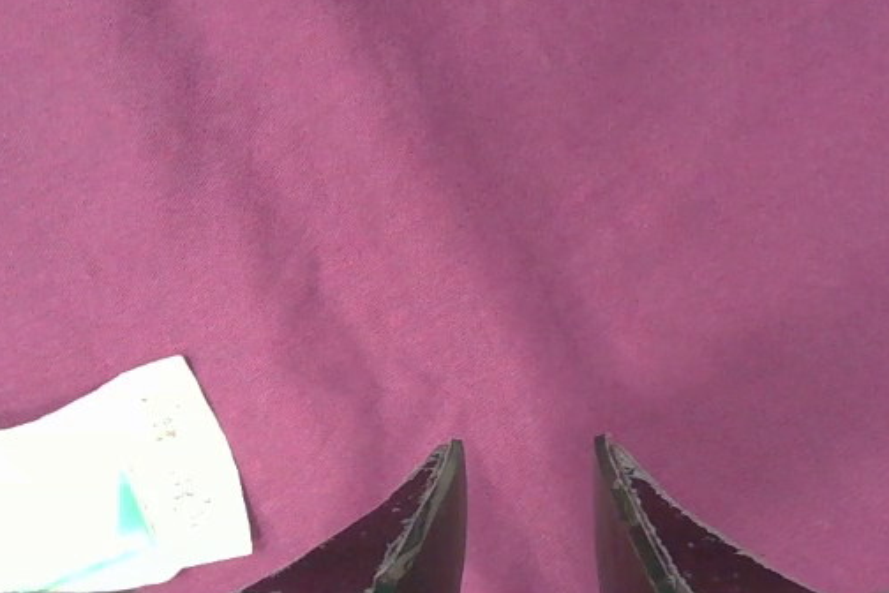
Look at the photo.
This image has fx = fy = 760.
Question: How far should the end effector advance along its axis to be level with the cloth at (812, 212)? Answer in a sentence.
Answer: For the fingertips to be even with the cloth at (812, 212), the arm must advance 9.6 cm.

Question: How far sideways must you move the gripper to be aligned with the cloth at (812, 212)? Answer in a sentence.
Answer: For the fingers to line up with the cloth at (812, 212), the hand should shift 8.2 cm right.

